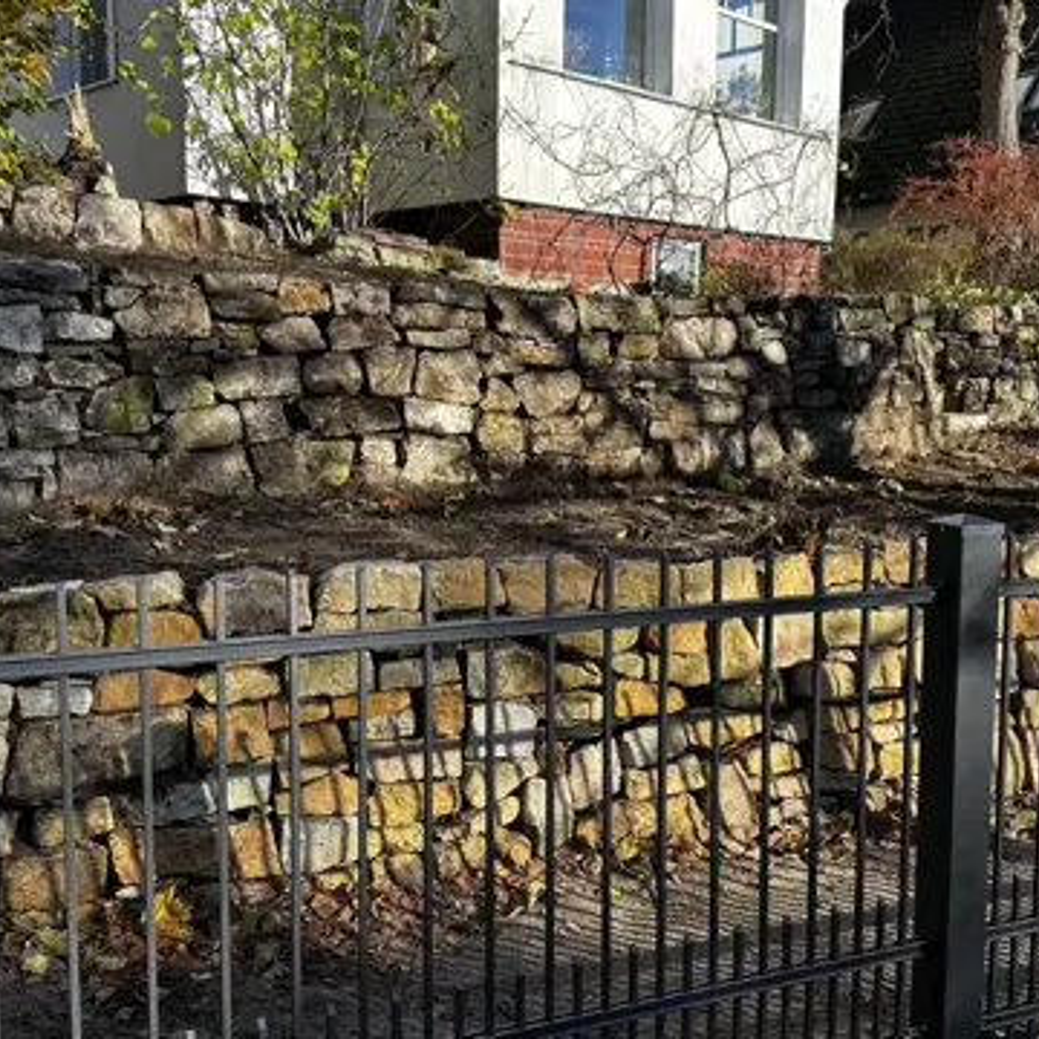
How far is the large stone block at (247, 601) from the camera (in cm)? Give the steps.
Opposite edges: (195, 604), (309, 596)
True span ≈ 32.7 cm
Span in pixels = √((309 - 195)² + (604 - 596)²) = 114 px
Focal length ≈ 1300 px
Depth = focal length · true span / span in pixels = 1300 · 32.7 / 114 = 372.9 cm
